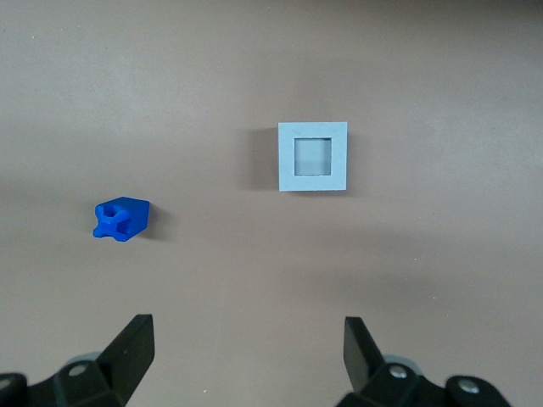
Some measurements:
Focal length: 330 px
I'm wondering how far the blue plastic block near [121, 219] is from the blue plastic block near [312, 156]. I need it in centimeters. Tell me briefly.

Roughly 27.0 centimetres.

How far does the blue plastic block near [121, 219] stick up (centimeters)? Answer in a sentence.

It stands 9.1 centimetres high.

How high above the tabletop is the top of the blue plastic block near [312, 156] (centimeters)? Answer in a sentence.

It reaches 7.9 centimetres.

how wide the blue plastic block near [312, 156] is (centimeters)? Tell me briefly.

About 9.1 centimetres, judging by the image.

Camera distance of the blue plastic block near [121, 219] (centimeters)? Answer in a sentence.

I'd say 43.6 centimetres.

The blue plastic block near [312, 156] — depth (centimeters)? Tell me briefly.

44.5 centimetres, roughly.

